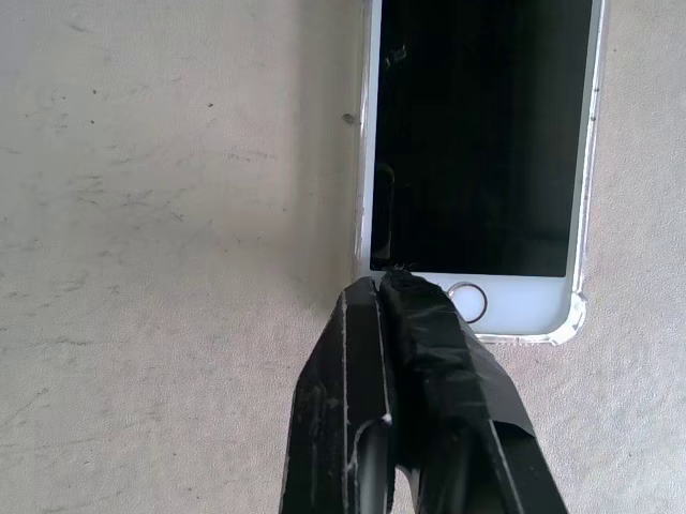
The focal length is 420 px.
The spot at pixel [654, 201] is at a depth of 10.2 centimetres.
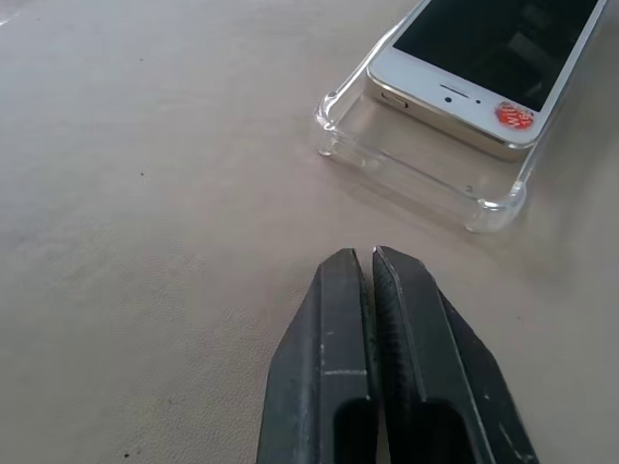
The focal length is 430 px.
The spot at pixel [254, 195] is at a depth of 12.2 centimetres.
